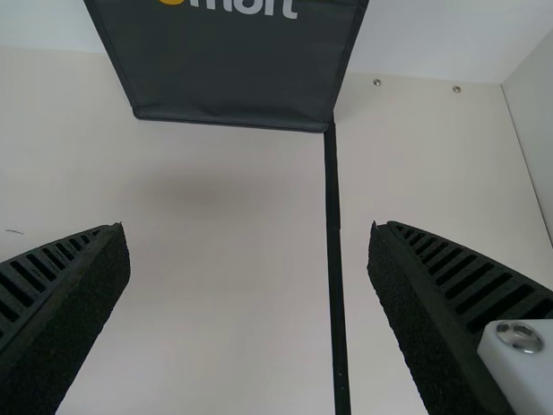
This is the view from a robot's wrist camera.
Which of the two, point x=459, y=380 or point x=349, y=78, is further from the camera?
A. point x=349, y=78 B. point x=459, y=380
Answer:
A
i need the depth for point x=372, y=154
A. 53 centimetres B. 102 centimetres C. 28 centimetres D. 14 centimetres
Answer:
A
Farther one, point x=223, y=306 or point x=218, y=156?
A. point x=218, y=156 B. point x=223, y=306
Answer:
A
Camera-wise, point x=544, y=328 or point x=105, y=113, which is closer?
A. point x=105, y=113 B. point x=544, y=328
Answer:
B
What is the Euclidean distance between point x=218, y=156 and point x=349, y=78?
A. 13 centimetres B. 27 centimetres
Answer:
B
